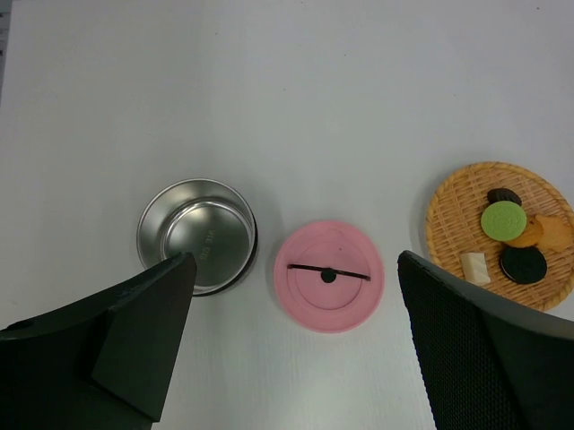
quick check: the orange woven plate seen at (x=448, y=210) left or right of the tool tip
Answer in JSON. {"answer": "right"}
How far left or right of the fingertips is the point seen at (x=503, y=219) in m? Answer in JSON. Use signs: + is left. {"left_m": -0.234}
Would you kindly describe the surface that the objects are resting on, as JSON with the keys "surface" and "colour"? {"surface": "flat, smooth tabletop", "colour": "light grey"}
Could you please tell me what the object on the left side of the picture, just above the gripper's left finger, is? A round metal bowl
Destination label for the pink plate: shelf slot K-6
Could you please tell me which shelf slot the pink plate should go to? Shelf slot K-6
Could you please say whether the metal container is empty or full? The metal container appears to be empty.
